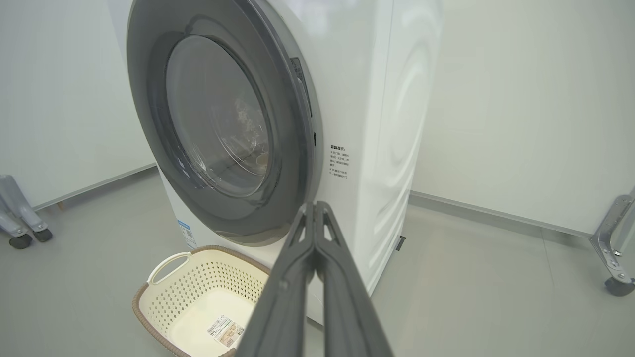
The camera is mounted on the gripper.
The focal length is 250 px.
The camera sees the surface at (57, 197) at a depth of 1026 mm.
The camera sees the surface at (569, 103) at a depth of 669 mm.
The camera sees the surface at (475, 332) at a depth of 557 mm.
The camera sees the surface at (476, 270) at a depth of 723 mm.
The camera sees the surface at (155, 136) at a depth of 539 mm.
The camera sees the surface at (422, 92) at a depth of 474 mm.
